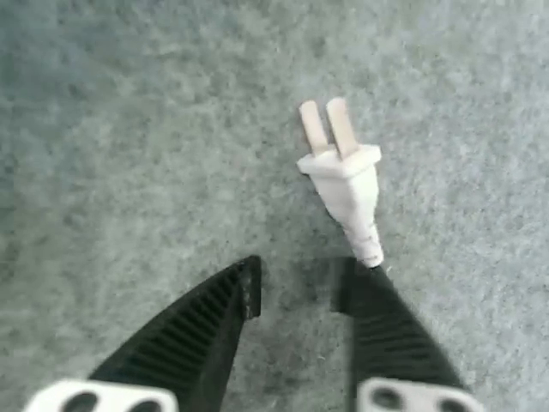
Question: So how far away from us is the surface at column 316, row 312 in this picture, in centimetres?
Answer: 12.8

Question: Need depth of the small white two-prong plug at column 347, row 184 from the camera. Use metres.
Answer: 0.106

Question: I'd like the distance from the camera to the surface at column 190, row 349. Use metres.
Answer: 0.087

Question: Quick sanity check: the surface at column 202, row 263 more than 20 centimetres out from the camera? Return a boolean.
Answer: False

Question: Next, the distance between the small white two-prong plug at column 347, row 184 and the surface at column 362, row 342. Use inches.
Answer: 1.6

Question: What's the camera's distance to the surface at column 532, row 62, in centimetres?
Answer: 14.5

